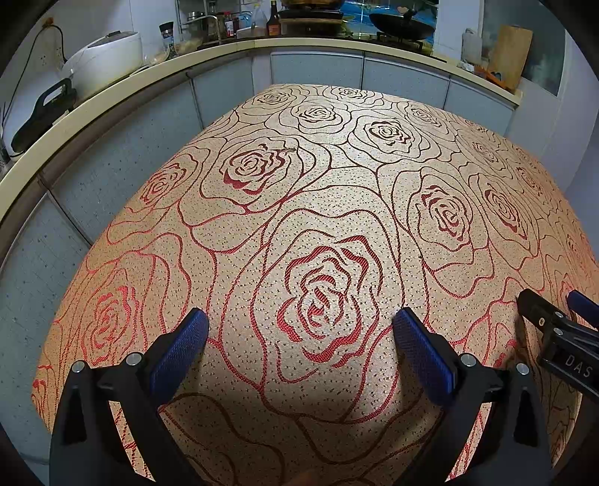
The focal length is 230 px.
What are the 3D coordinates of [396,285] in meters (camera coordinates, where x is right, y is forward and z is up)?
(0.057, 0.125, -0.021)

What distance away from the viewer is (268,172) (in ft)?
0.624

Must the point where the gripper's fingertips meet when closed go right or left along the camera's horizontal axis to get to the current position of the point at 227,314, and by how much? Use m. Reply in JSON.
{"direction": "left", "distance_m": 0.038}

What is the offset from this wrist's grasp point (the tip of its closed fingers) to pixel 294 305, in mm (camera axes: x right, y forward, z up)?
(-2, -12, 5)

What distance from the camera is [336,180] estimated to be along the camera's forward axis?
0.599 feet

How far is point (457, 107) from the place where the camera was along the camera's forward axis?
0.661m

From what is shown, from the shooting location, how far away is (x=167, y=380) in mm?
65

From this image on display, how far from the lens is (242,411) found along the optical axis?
0.280ft

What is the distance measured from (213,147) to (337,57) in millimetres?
777

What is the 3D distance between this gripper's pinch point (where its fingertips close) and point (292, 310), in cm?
1.4

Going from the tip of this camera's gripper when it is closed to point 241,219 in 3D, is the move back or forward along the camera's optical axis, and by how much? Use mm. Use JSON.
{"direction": "forward", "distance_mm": 27}

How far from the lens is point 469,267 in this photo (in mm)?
130

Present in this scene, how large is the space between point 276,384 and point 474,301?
128 millimetres

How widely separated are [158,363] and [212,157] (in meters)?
0.203

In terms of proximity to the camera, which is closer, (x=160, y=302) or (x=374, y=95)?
(x=160, y=302)

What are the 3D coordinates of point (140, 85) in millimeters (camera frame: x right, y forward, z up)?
(-282, 257, 292)

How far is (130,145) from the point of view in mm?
308

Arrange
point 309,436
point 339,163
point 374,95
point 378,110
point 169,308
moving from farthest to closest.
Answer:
point 374,95 > point 378,110 > point 339,163 > point 169,308 > point 309,436

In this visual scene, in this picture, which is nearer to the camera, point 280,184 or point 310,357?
point 310,357

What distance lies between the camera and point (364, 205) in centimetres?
16.4

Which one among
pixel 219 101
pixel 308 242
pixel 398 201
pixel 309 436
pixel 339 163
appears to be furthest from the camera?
pixel 219 101

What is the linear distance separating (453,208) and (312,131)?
0.567ft

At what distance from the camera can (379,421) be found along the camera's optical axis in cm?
8.0

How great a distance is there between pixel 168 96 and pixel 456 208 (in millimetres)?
551

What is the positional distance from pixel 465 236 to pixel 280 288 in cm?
14.5

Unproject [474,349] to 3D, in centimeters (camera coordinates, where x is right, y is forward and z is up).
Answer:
(10.2, 9.6, -5.9)

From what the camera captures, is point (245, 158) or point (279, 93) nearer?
point (245, 158)
